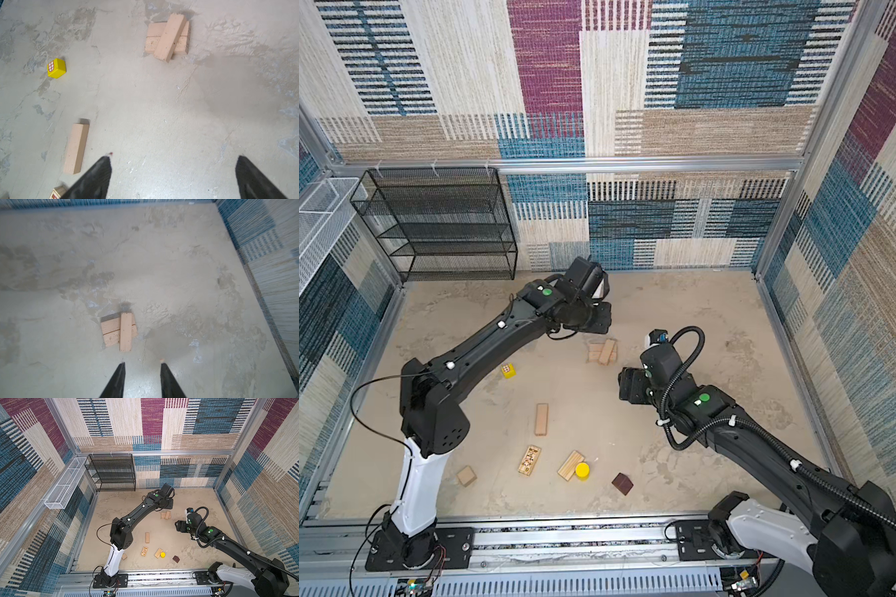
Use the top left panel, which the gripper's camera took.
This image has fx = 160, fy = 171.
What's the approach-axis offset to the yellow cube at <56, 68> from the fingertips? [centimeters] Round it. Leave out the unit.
24
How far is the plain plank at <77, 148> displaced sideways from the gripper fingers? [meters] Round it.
left: 0.16
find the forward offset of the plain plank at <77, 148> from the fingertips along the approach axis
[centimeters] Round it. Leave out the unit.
13
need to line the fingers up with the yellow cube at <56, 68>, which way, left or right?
left
